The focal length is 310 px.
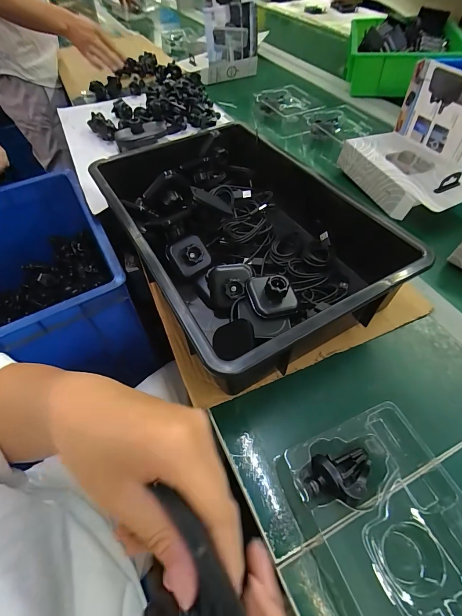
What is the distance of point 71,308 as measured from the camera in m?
0.480

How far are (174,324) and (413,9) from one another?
142.6 centimetres

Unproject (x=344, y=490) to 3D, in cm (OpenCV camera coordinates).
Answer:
(9.3, 14.9, 25.4)

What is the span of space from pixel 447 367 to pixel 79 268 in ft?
2.556

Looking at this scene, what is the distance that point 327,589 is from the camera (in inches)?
9.55

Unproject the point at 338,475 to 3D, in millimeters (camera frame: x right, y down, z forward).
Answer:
(90, 140, 260)

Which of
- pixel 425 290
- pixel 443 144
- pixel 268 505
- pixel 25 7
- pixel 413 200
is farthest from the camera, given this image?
pixel 25 7

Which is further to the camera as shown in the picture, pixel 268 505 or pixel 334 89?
pixel 334 89

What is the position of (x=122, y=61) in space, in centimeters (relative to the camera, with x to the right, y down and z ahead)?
(-30.4, -68.9, 86.8)

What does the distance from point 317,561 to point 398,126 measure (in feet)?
2.325

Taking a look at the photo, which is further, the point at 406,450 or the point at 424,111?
the point at 424,111

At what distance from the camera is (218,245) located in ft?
1.491

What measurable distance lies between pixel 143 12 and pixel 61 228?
3.993ft

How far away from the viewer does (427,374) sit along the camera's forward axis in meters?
0.354

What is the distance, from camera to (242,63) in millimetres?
923

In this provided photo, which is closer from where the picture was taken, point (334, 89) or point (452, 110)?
point (452, 110)

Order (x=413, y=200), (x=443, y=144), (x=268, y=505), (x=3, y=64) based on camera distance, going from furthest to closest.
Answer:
(x=3, y=64), (x=443, y=144), (x=413, y=200), (x=268, y=505)

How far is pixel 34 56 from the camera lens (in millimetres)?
911

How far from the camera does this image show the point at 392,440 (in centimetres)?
29.4

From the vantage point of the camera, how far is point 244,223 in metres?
0.469

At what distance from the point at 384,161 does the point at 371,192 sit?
54mm

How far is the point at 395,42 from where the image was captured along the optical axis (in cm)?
91.2

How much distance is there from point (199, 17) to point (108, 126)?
121.7 centimetres
